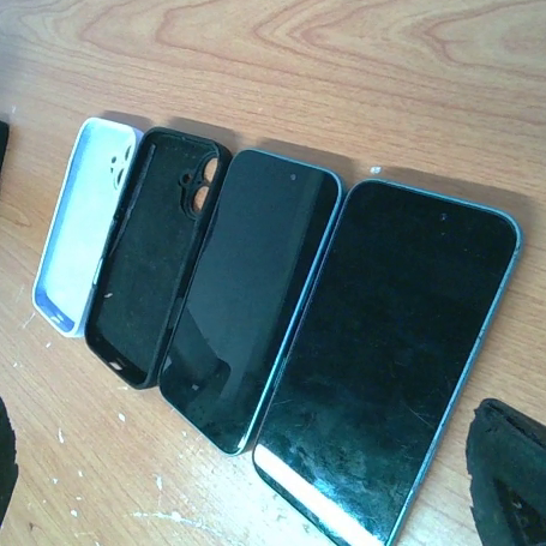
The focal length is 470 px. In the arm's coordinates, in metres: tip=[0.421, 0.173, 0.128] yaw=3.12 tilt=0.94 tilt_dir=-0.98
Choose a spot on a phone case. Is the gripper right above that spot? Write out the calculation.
Phone case: at (106, 143)
Going straight down, the gripper lands at: (415, 392)
Offset right in the picture ≈ -0.205 m
Offset up in the picture ≈ 0.168 m
Picture right, in the arm's axes = (cos(yaw), sin(yaw)) = (cos(3.12), sin(3.12)) = (-1.000, 0.022)
Picture up, in the arm's axes = (-sin(yaw), cos(yaw)) = (-0.022, -1.000)
Move = offset right * picture right + offset up * picture up = -0.205 * (-1.000, 0.022) + 0.168 * (-0.022, -1.000) = (0.201, -0.173) m
Target = tip + move = (0.421, 0.173) + (0.201, -0.173) = (0.622, 0.000) m
Distance to move = sqrt(0.201^2 + (-0.173)^2) = 0.265 m
Lined up (within 0.02 m)? 0.265 >= 0.02, so no
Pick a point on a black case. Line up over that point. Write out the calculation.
Black case: at (156, 231)
Going straight down, the gripper lands at: (415, 392)
Offset right in the picture ≈ -0.148 m
Offset up in the picture ≈ 0.092 m
Picture right, in the arm's axes = (cos(yaw), sin(yaw)) = (cos(3.12), sin(3.12)) = (-1.000, 0.022)
Picture up, in the arm's axes = (-sin(yaw), cos(yaw)) = (-0.022, -1.000)
Move = offset right * picture right + offset up * picture up = -0.148 * (-1.000, 0.022) + 0.092 * (-0.022, -1.000) = (0.146, -0.095) m
Target = tip + move = (0.421, 0.173) + (0.146, -0.095) = (0.567, 0.078) m
Distance to move = sqrt(0.146^2 + (-0.095)^2) = 0.174 m
Already lined up (within 0.02 m)? 0.174 >= 0.02, so no
